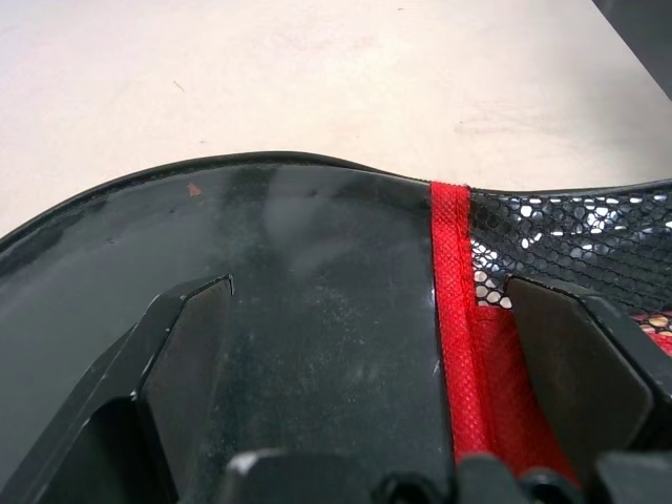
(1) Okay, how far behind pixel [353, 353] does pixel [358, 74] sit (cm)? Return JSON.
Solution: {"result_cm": 12.0}
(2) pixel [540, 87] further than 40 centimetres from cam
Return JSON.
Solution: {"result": false}
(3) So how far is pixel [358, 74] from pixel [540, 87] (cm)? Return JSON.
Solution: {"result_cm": 9.3}
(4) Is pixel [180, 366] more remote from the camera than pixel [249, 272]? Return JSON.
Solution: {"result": false}
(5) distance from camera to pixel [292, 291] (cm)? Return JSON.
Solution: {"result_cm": 11.9}
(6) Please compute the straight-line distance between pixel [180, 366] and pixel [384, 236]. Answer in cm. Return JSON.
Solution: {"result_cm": 7.1}
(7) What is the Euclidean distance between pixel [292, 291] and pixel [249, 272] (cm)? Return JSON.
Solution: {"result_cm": 1.6}
